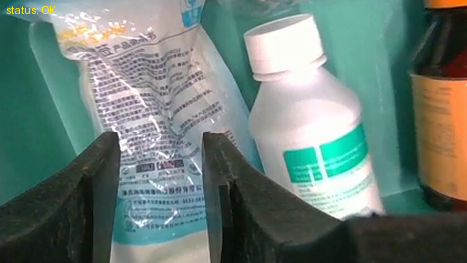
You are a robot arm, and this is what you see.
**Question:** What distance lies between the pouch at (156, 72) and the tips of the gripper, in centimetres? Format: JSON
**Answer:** {"estimate_cm": 3.5}

